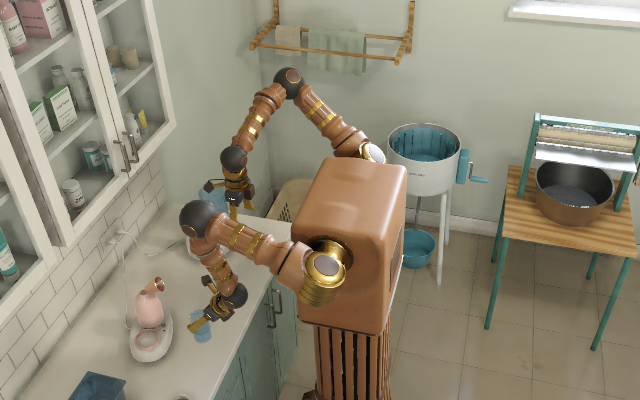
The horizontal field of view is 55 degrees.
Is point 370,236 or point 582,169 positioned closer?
point 370,236

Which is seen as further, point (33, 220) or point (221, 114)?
point (221, 114)

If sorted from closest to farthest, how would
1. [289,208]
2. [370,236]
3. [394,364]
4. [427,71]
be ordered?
[370,236], [394,364], [427,71], [289,208]

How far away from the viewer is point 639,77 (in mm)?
2712

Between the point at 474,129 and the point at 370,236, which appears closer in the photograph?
the point at 370,236

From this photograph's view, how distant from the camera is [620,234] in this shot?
8.291 feet

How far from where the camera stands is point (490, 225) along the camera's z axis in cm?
341.4

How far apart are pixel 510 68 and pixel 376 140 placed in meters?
0.790

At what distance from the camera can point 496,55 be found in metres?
2.833

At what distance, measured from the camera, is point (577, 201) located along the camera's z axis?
8.856 feet

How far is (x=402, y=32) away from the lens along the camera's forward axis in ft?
9.493

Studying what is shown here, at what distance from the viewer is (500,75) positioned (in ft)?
9.469

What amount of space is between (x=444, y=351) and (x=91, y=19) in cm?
208.2

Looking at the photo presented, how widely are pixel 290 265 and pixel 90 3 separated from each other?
843mm

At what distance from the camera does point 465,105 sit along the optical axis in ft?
9.942

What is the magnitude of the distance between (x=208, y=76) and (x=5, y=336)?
4.550 ft

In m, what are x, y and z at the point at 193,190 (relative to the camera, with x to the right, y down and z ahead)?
(-0.554, -0.042, 2.687)

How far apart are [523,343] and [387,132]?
1.247 meters

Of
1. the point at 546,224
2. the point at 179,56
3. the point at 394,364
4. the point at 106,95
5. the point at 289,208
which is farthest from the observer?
the point at 289,208

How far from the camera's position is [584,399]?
2.630 m

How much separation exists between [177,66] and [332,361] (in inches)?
50.44

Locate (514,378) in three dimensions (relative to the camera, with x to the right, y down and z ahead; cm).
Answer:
(86.2, 79.1, 272.2)

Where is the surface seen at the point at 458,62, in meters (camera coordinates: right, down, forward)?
(0.655, -0.651, 2.905)
